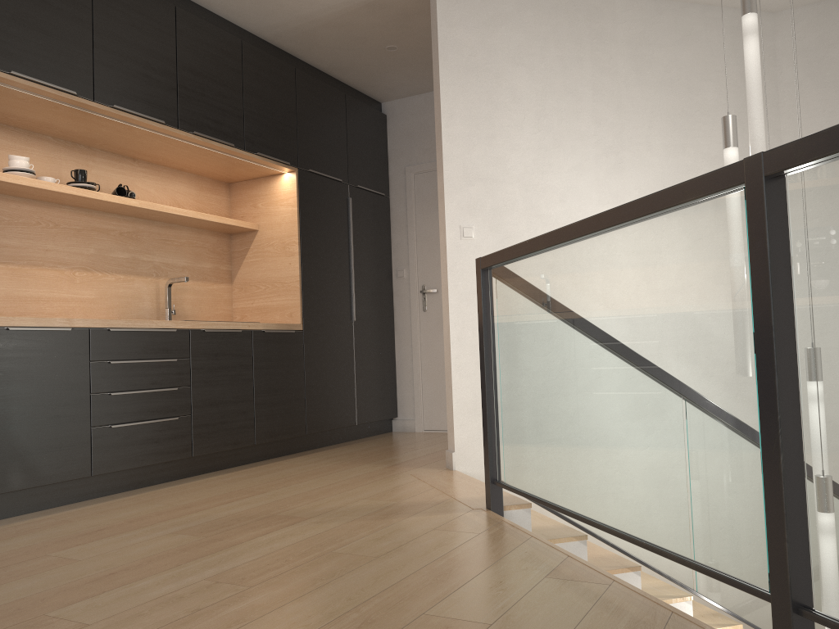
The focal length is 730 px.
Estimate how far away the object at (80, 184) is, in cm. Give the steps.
Endpoints: (66, 183), (99, 185)
Real size ≈ 17.8 cm
Apparent size = sqrt((99 - 66)^2 + (185 - 183)^2) = 33 px
Distance from the camera = focal length * real size / apparent size = 730 * 17.8 / 33 = 393.8 cm
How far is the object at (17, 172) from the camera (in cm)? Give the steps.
Endpoints: (2, 170), (35, 173)
Real size ≈ 16.0 cm
Apparent size = sqrt((35 - 2)^2 + (173 - 170)^2) = 33 px
Distance from the camera = focal length * real size / apparent size = 730 * 16.0 / 33 = 353.9 cm
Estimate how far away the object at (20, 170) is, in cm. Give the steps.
Endpoints: (2, 169), (34, 172)
Real size ≈ 15.9 cm
Apparent size = sqrt((34 - 2)^2 + (172 - 169)^2) = 32 px
Distance from the camera = focal length * real size / apparent size = 730 * 15.9 / 32 = 362.7 cm
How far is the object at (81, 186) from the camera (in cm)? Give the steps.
Endpoints: (67, 182), (99, 189)
Real size ≈ 17.6 cm
Apparent size = sqrt((99 - 67)^2 + (189 - 182)^2) = 33 px
Distance from the camera = focal length * real size / apparent size = 730 * 17.6 / 33 = 389.3 cm
